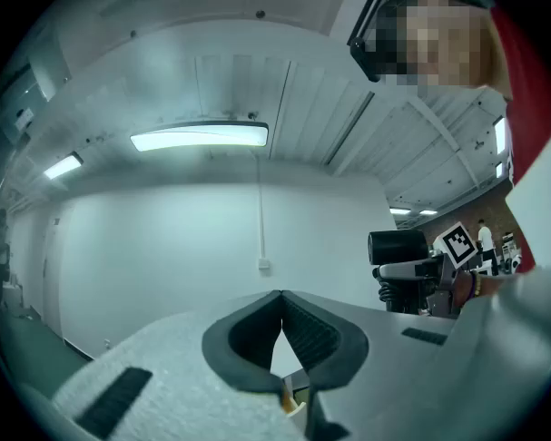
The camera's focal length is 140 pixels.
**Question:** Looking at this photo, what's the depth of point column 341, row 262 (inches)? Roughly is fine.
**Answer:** 51 inches.

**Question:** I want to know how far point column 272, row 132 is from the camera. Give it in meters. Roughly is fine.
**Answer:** 1.34 meters.

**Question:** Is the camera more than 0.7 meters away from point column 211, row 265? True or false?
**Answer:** True.

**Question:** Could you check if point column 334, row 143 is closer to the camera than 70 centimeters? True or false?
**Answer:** False.

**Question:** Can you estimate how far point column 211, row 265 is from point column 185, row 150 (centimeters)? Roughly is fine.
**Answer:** 140 centimeters.

